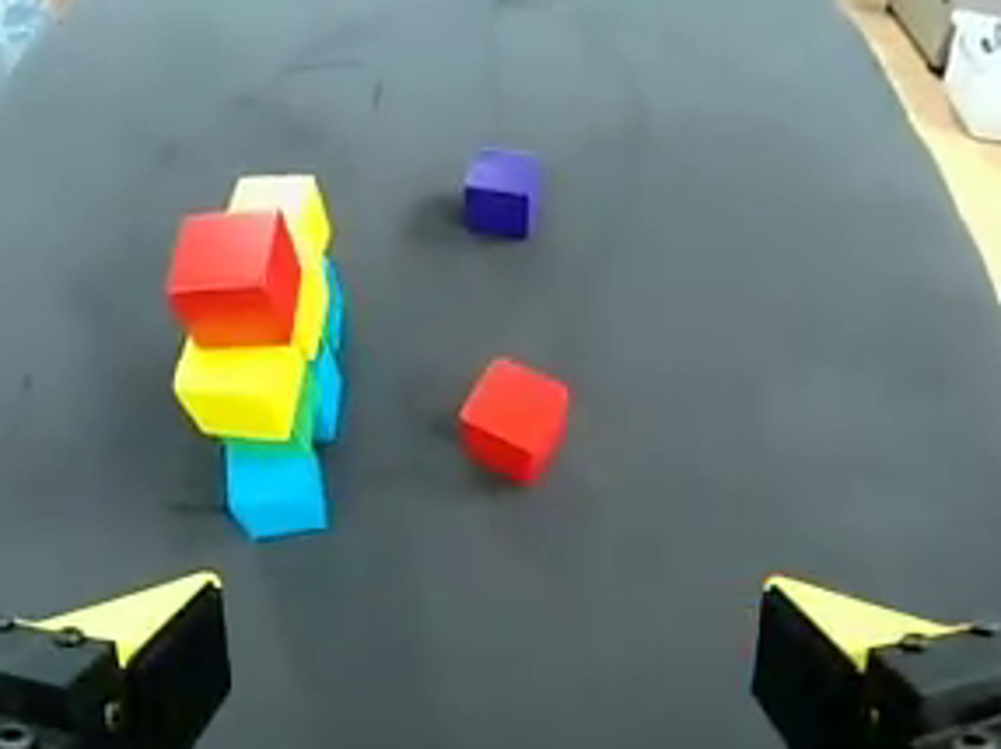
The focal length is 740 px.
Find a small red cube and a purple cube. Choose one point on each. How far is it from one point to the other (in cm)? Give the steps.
Small red cube: pixel (512, 411), depth: about 26.6 cm
Purple cube: pixel (505, 180), depth: about 33.9 cm
Offset in the image plane: about 9.8 cm
Depth offset = 33.9 - 26.6 = 7.3 cm
Distance = sqrt(offset in the image plane^2 + depth offset^2) = sqrt(9.8^2 + 7.3^2) = 12.2 cm
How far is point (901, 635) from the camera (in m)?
0.08
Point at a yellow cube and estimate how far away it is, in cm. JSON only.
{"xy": [239, 390], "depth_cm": 20.7}
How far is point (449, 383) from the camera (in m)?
0.31
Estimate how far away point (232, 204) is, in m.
0.25
